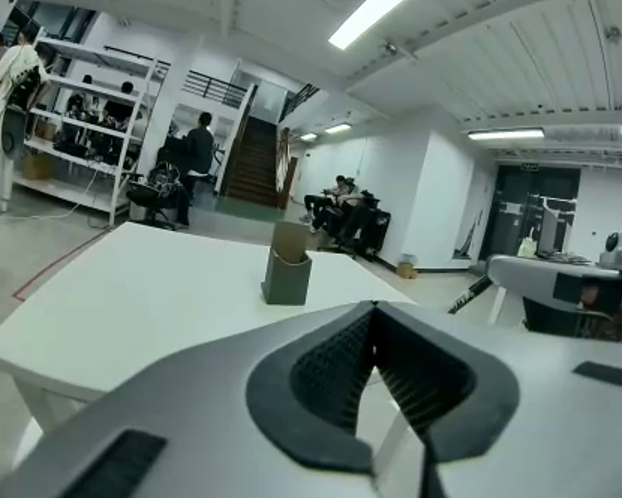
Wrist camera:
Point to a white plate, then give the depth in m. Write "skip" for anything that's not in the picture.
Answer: skip
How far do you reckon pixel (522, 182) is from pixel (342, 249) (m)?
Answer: 4.10
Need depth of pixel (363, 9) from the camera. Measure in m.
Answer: 1.09
